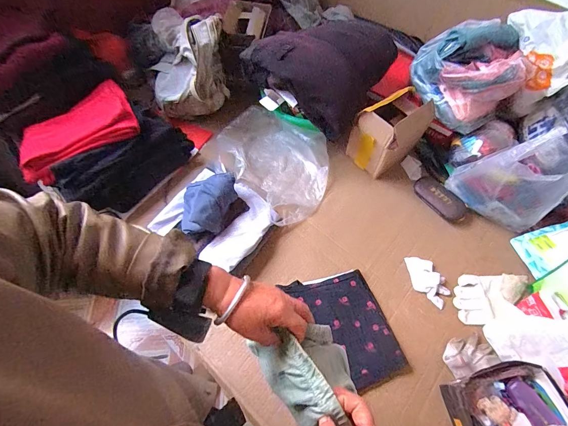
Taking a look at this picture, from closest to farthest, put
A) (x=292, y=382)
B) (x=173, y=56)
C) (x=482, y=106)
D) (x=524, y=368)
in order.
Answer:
(x=292, y=382), (x=524, y=368), (x=482, y=106), (x=173, y=56)

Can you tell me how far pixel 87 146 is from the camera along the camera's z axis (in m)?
0.868

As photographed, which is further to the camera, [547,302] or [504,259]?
[504,259]

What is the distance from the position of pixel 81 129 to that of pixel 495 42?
1.285 meters

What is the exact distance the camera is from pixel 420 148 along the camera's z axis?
42.02 inches

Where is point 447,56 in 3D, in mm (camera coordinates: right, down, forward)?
(459, -440, 822)

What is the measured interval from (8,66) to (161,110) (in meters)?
0.425

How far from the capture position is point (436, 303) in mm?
819

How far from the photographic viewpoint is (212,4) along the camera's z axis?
1.192 meters

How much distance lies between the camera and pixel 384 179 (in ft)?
3.224

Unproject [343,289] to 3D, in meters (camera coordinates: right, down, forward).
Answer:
(0.160, 0.200, 0.823)

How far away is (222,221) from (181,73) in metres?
0.529

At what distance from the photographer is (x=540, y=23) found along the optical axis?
2.688ft

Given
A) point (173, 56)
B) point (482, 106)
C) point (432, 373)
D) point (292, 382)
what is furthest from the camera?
point (173, 56)

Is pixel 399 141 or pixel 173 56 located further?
pixel 173 56

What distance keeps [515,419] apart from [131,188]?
1063mm

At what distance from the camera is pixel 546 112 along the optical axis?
83.6 cm

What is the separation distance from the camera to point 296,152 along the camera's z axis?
1.038 meters

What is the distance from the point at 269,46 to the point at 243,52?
0.312 feet

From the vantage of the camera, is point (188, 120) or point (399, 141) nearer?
point (399, 141)

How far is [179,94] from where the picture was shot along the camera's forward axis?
40.06 inches

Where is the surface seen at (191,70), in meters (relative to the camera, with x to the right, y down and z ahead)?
(-0.291, -0.454, 0.976)

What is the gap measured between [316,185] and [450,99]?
1.545 ft
